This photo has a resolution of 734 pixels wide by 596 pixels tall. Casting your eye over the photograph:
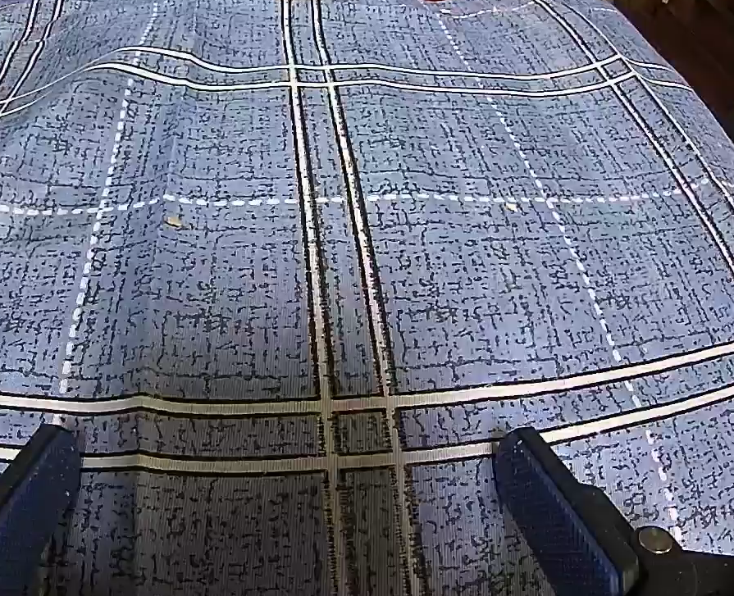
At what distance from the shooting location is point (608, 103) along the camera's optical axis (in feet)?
0.697

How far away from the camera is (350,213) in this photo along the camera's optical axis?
160 millimetres

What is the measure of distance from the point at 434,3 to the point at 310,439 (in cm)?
26.9

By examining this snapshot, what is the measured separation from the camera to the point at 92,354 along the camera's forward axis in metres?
0.119

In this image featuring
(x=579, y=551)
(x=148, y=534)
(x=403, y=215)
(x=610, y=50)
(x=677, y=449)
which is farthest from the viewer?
(x=610, y=50)

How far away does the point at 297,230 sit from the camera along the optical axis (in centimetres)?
15.4

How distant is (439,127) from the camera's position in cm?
19.3

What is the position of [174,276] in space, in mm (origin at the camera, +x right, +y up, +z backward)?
(-55, 6, -136)

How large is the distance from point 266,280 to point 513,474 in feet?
0.276

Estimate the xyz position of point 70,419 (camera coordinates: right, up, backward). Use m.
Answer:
(-0.073, -0.031, -0.108)

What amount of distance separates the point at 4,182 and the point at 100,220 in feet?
0.146

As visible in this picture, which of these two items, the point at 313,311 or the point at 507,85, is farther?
the point at 507,85

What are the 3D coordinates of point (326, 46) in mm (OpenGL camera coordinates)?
(-16, 122, -223)

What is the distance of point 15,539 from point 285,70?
203 mm

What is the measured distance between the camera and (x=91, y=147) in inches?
6.33

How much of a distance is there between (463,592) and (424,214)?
11.3 cm

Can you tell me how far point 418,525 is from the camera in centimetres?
10.8

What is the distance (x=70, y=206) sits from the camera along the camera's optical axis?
0.485 feet

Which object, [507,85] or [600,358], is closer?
[600,358]

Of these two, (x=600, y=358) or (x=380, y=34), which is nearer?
(x=600, y=358)

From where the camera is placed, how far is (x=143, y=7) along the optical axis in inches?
9.30

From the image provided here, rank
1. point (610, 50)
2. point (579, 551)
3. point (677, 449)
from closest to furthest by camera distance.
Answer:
1. point (579, 551)
2. point (677, 449)
3. point (610, 50)

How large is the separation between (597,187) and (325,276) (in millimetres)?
118
